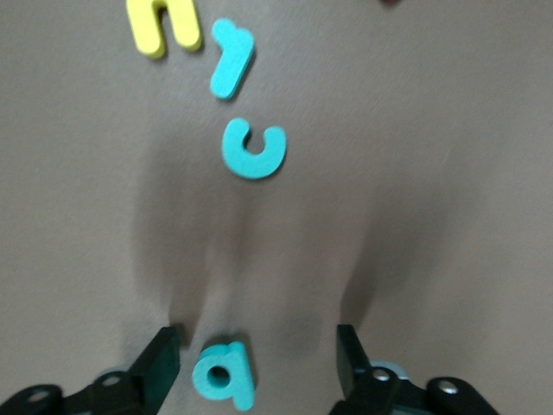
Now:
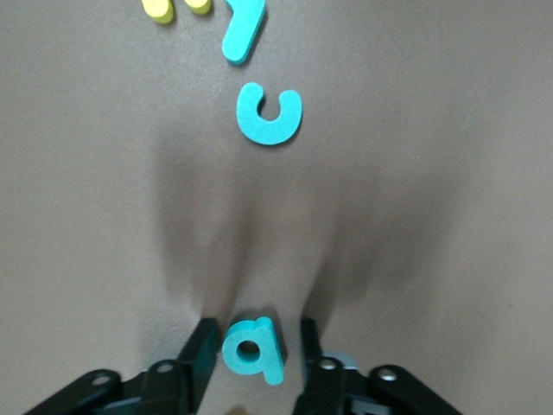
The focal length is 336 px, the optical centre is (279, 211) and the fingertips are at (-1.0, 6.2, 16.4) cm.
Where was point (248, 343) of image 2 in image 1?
[219, 368]
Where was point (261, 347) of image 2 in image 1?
[232, 373]
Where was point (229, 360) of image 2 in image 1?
[199, 385]
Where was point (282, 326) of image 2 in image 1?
[254, 351]
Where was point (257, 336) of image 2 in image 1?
[229, 361]
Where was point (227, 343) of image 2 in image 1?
[198, 368]
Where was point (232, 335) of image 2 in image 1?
[203, 360]
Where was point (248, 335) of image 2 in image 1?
[219, 360]
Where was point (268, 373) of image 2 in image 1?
[238, 398]
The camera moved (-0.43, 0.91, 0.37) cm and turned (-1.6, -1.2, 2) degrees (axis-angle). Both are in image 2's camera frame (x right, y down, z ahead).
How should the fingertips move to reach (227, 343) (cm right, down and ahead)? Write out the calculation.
Match in image 1: (198, 368)
Lens distortion: small
With the camera's turn undone = (198, 368) rotated by (1.6, 1.2, -2) degrees = (212, 359)
Disparity in y = 359 - 343 = 16 px
Pixels from centre = 359 - 211 = 148 px
Depth = (focal length × move down - pixels from centre × move ahead) / disparity = (336 × 0.91 - 148 × 0.37) / 16 = (305.76 - 54.76) / 16 = 251 / 16 = 15.7 cm
Right of the camera = (x - centre x) × depth / focal length = (227 - 279) × 15.7 / 336 = -2.4 cm
Down from the camera = (y - centre y) × depth / focal length = (343 - 211) × 15.7 / 336 = 6.2 cm
Offset = (right, down, depth) - fingertips = (-2.4, 6.2, 15.7) - (-1.0, 6.2, 16.4) = (-1.4, 0.0, -0.7) cm
Would closing now pinch that exact spot? yes
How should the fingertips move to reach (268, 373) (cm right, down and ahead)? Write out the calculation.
Match in image 1: (238, 398)
Lens distortion: small, but there's too little parallax to triangulate reliably
Depth ≈ 15.3 cm
Right of the camera = (x - centre x) × depth / focal length = (268 - 279) × 15.3 / 336 = -0.5 cm
Down from the camera = (y - centre y) × depth / focal length = (373 - 211) × 15.3 / 336 = 7.4 cm
Offset = (right, down, depth) - fingertips = (-0.5, 7.4, 15.3) - (-1.0, 6.2, 16.4) = (0.5, 1.2, -1.1) cm
Would closing now pinch that exact spot? maybe
